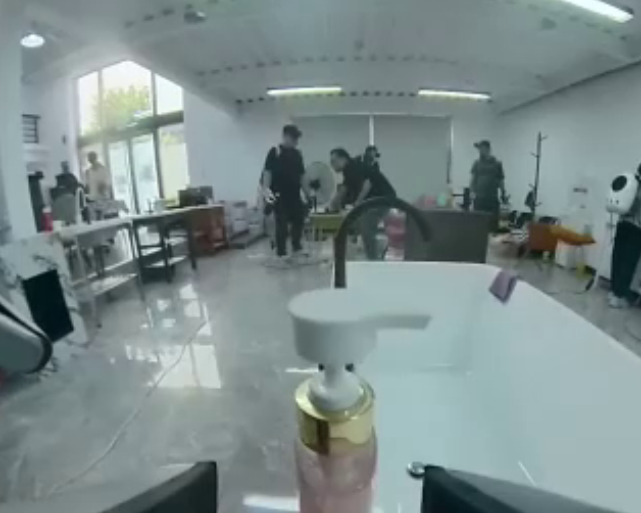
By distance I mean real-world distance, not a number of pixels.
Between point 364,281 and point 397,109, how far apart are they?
15.847 ft

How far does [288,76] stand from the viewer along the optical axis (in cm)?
465.1

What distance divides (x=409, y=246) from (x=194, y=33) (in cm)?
333.1

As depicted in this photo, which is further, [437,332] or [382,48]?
[382,48]

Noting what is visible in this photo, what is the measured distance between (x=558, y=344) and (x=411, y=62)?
4.772m

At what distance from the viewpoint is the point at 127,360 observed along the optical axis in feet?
5.353

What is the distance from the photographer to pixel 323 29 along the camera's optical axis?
3358 mm

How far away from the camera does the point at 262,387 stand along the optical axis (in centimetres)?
140.6

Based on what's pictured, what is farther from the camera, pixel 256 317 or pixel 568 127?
pixel 568 127

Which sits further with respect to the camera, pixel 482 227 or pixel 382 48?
pixel 382 48

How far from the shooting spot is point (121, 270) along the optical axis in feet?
9.318

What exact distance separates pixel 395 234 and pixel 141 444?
3248mm

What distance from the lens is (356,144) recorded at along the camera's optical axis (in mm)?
5250

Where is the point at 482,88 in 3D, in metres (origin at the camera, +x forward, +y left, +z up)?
(4.763, -2.737, 2.935)

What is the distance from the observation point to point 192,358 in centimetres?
168.5

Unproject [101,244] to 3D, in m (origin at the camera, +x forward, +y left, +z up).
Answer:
(2.357, 1.893, 0.162)

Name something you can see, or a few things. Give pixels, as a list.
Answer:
- pink pump bottle (333, 456)

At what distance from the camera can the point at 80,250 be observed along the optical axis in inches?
80.78
